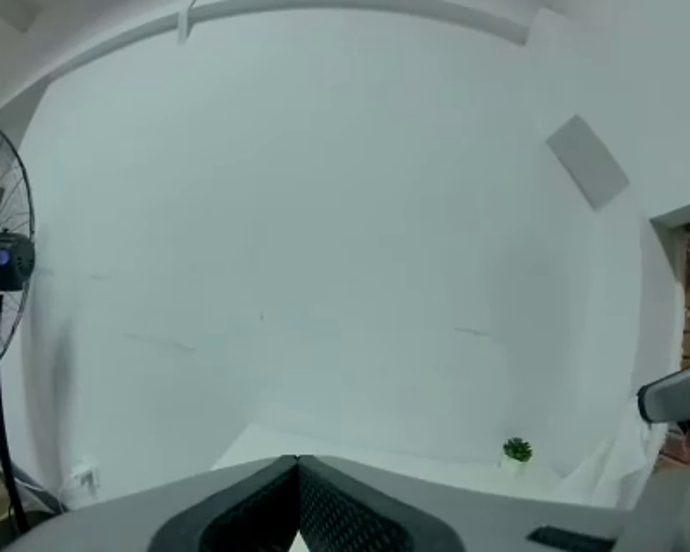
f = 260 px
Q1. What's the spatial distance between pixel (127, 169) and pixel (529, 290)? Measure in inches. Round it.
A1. Roughly 44 in.

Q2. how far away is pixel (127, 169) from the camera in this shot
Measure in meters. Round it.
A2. Roughly 0.62 m.

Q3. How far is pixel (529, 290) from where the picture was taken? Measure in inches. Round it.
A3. Roughly 23 in.

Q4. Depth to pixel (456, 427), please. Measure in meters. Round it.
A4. Roughly 0.52 m.

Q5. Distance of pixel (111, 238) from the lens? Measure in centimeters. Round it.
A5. Roughly 58 cm.

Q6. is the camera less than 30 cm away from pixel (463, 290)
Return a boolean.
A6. False

